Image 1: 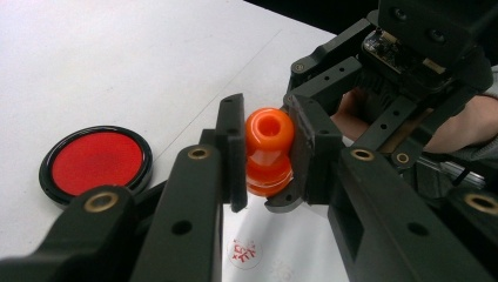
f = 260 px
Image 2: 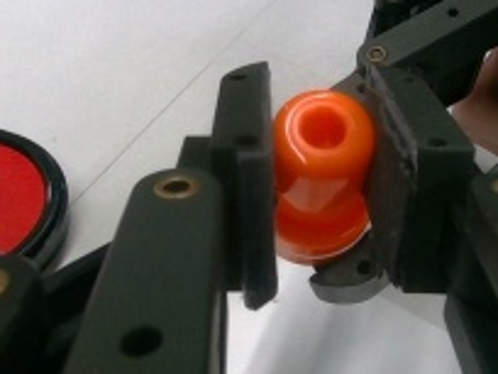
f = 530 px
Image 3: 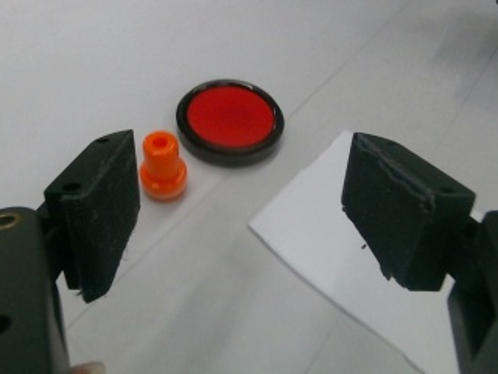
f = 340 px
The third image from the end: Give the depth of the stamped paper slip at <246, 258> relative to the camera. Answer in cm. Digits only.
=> 16.3
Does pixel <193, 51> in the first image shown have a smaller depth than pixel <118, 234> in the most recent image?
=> no
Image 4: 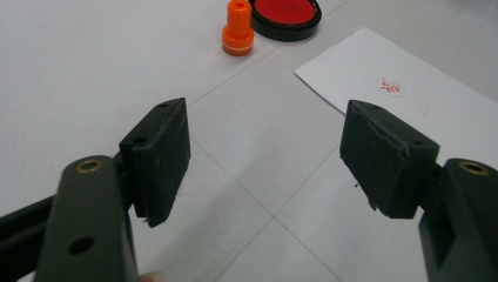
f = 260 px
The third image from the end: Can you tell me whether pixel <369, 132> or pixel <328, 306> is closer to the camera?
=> pixel <369, 132>
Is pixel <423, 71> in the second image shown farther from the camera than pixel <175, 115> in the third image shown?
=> no
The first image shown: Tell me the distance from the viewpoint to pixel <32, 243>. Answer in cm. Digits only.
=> 14.5
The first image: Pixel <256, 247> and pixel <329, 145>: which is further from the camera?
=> pixel <256, 247>
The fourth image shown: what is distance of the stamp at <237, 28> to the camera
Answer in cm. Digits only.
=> 19.1
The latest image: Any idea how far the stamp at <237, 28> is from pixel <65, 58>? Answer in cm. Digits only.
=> 13.0
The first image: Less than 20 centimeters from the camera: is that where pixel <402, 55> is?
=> yes
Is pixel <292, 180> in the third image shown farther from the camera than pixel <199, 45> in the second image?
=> no
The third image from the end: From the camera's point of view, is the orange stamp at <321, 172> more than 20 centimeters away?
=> no
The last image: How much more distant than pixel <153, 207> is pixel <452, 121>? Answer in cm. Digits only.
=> 10.8
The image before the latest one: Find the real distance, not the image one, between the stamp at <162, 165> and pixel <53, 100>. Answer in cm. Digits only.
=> 11.1
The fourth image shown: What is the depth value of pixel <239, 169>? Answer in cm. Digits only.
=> 15.1
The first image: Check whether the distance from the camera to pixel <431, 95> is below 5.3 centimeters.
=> no
